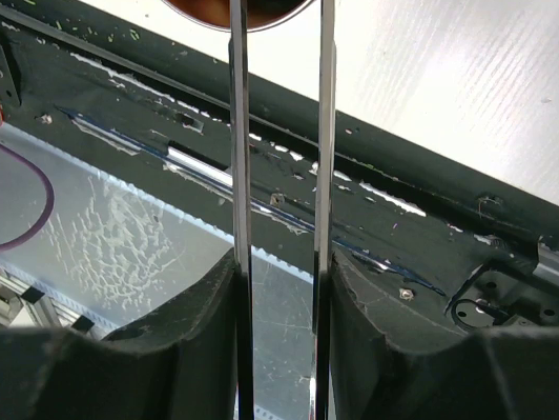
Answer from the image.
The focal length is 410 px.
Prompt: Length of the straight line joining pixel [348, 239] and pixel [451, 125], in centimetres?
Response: ~12.1 centimetres

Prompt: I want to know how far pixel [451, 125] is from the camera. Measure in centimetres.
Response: I'd estimate 22.8 centimetres.

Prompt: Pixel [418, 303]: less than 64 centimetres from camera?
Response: Yes

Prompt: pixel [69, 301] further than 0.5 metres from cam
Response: Yes

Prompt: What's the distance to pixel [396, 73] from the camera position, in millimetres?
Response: Its depth is about 223 millimetres.

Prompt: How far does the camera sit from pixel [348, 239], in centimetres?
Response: About 31.7 centimetres from the camera.

